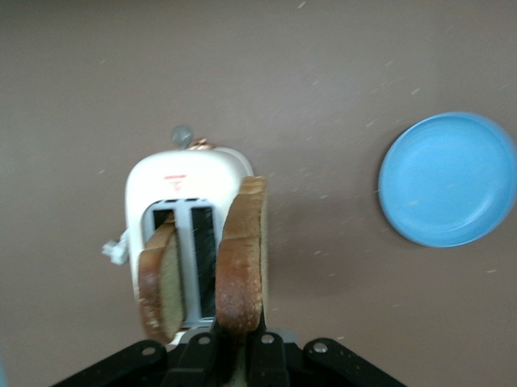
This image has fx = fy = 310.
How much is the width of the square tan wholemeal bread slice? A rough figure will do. about 2 cm
